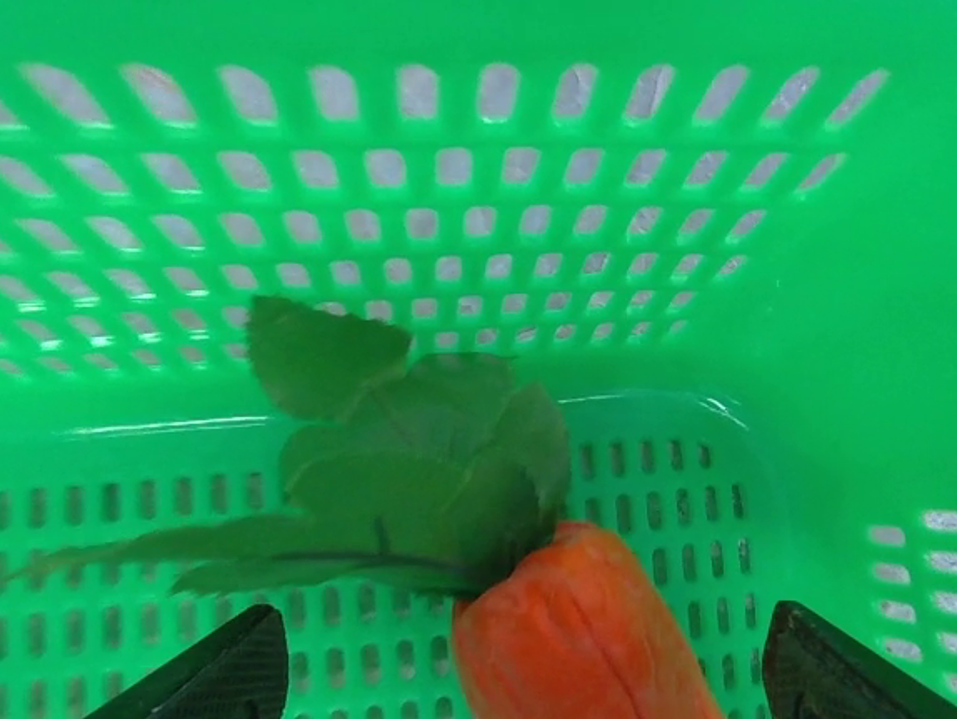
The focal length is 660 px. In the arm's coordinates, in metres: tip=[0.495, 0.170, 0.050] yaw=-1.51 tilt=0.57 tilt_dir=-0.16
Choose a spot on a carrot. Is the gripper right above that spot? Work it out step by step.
Carrot: at (592, 704)
Going straight down, the gripper lands at: (525, 639)
Offset right in the picture ≈ 0.009 m
Offset up in the picture ≈ -0.010 m
Picture right, in the arm's axes = (cos(yaw), sin(yaw)) = (cos(-1.51), sin(-1.51)) = (0.061, -0.998)
Picture up, in the arm's axes = (-sin(yaw), cos(yaw)) = (0.998, 0.061)
Move = offset right · picture right + offset up · picture up = 0.009 · (0.061, -0.998) + (-0.010) · (0.998, 0.061) = (-0.009, -0.010) m
Goal = tip + move = (0.495, 0.170) + (-0.009, -0.010) = (0.486, 0.160) m
Length of the move = √((-0.009)² + (-0.010)²) = 0.013 m
Lined up (within 0.02 m)? 0.013 < 0.02, so yes
